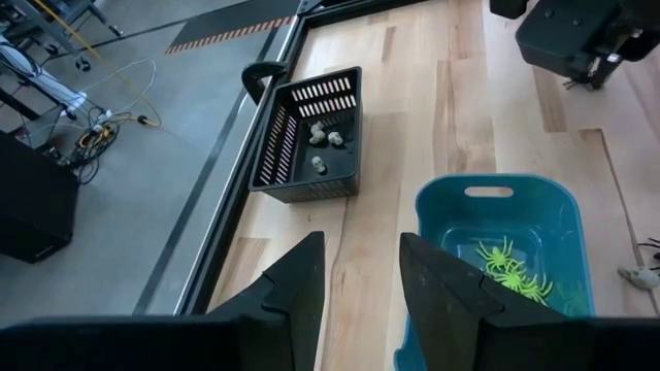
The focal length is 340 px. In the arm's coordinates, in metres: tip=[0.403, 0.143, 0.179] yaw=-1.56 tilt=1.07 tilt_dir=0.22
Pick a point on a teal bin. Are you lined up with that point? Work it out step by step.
Teal bin: at (475, 207)
Spot straight below the gripper: (437, 360)
Offset right in the picture ≈ 0.054 m
Offset up in the picture ≈ 0.101 m
Picture right, in the arm's axes = (cos(yaw), sin(yaw)) = (cos(-1.56), sin(-1.56)) = (0.011, -1.000)
Picture up, in the arm's axes = (-sin(yaw), cos(yaw)) = (1.000, 0.011)
Move = offset right × picture right + offset up × picture up = 0.054 × (0.011, -1.000) + 0.101 × (1.000, 0.011) = (0.102, -0.053) m
New position = tip + move = (0.403, 0.143) + (0.102, -0.053) = (0.505, 0.090) m
Distance to move = √(0.102² + (-0.053)²) = 0.115 m
Lined up (within 0.02 m)? 0.115 ≥ 0.02, so no
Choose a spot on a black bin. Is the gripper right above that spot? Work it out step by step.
Black bin: at (317, 99)
Spot straight below the gripper: (437, 360)
Offset right in the picture ≈ -0.084 m
Offset up in the picture ≈ 0.290 m
Picture right, in the arm's axes = (cos(yaw), sin(yaw)) = (cos(-1.56), sin(-1.56)) = (0.011, -1.000)
Picture up, in the arm's axes = (-sin(yaw), cos(yaw)) = (1.000, 0.011)
Move = offset right × picture right + offset up × picture up = -0.084 × (0.011, -1.000) + 0.290 × (1.000, 0.011) = (0.289, 0.087) m
New position = tip + move = (0.403, 0.143) + (0.289, 0.087) = (0.692, 0.230) m
Distance to move = √(0.289² + 0.087²) = 0.302 m
Lined up (within 0.02 m)? 0.302 ≥ 0.02, so no
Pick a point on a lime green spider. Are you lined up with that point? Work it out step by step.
Lime green spider: at (541, 289)
Spot straight below the gripper: (437, 360)
Offset right in the picture ≈ 0.081 m
Offset up in the picture ≈ 0.038 m
Picture right, in the arm's axes = (cos(yaw), sin(yaw)) = (cos(-1.56), sin(-1.56)) = (0.011, -1.000)
Picture up, in the arm's axes = (-sin(yaw), cos(yaw)) = (1.000, 0.011)
Move = offset right × picture right + offset up × picture up = 0.081 × (0.011, -1.000) + 0.038 × (1.000, 0.011) = (0.039, -0.081) m
New position = tip + move = (0.403, 0.143) + (0.039, -0.081) = (0.442, 0.062) m
Distance to move = √(0.039² + (-0.081)²) = 0.090 m
Lined up (within 0.02 m)? 0.090 ≥ 0.02, so no
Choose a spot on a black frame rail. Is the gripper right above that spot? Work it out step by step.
Black frame rail: at (196, 299)
Spot straight below the gripper: (437, 360)
Offset right in the picture ≈ -0.216 m
Offset up in the picture ≈ 0.066 m
Picture right, in the arm's axes = (cos(yaw), sin(yaw)) = (cos(-1.56), sin(-1.56)) = (0.011, -1.000)
Picture up, in the arm's axes = (-sin(yaw), cos(yaw)) = (1.000, 0.011)
Move = offset right × picture right + offset up × picture up = -0.216 × (0.011, -1.000) + 0.066 × (1.000, 0.011) = (0.064, 0.217) m
New position = tip + move = (0.403, 0.143) + (0.064, 0.217) = (0.467, 0.360) m
Distance to move = √(0.064² + 0.217²) = 0.226 m
Lined up (within 0.02 m)? 0.226 ≥ 0.02, so no
